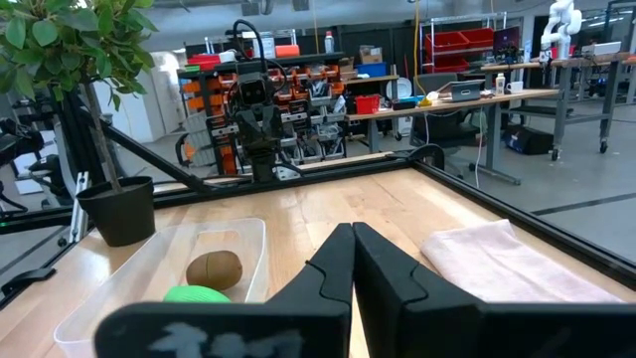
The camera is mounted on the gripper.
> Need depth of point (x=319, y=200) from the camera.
65.2 centimeters
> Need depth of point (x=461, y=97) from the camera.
241.1 centimeters
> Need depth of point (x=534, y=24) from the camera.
429.9 centimeters
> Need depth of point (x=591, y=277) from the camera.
35.0 centimeters
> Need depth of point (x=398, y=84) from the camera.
423.4 centimeters
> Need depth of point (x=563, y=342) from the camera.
3.5 centimeters
